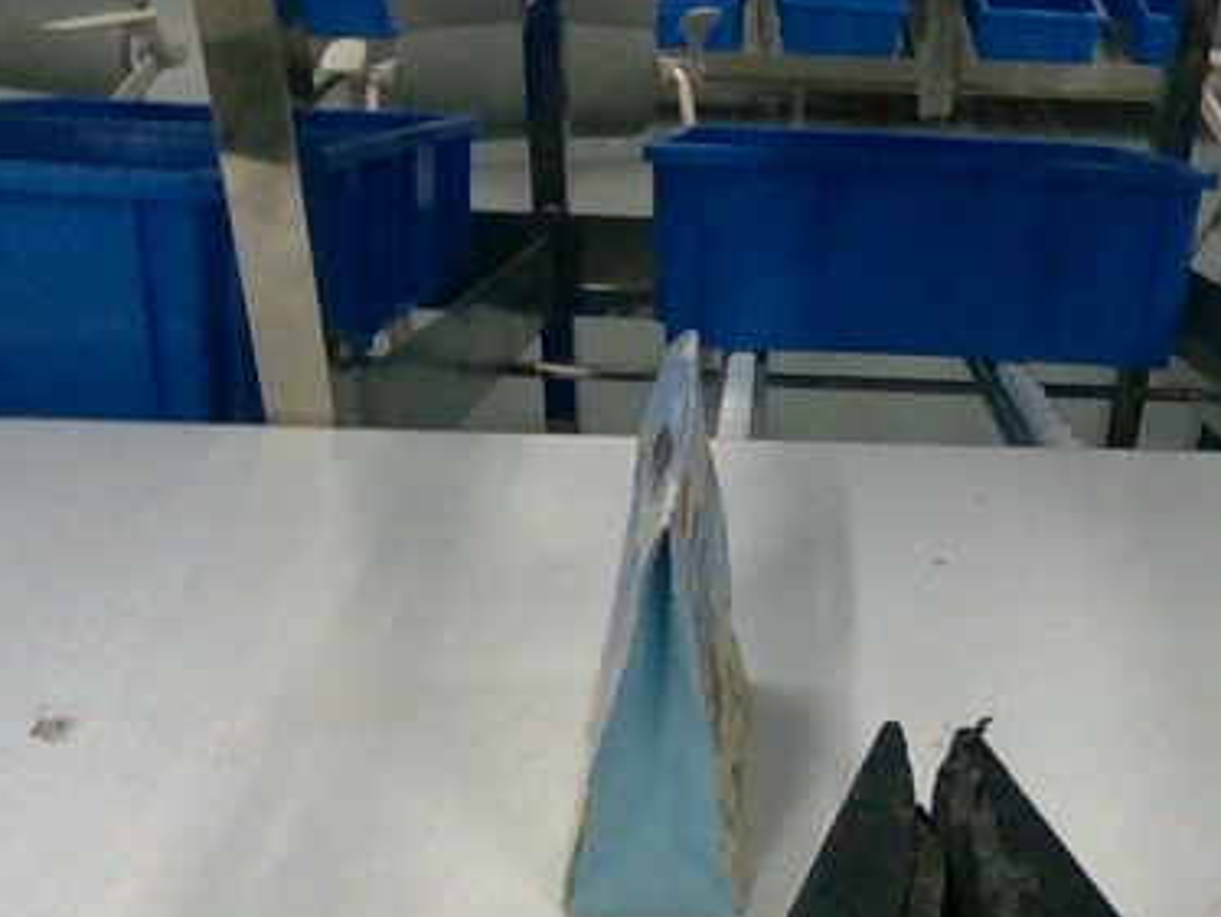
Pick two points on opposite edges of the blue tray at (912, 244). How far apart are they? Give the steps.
Real span ~ 42.4 cm
Edge pixels: (657, 232), (1185, 258)
Span in pixels = sqrt((1185 - 657)**2 + (258 - 232)**2) = 529 px
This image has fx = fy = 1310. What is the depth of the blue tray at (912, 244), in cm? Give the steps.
Depth = focal length * real span / span in pixels = 1310 * 42.4 / 529 = 105.0 cm
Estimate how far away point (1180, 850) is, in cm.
45.5
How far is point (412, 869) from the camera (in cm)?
43.2
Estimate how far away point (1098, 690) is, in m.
0.534
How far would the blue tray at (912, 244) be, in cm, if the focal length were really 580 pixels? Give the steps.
Depth = focal length * real span / span in pixels = 580 * 42.4 / 529 = 46.5 cm
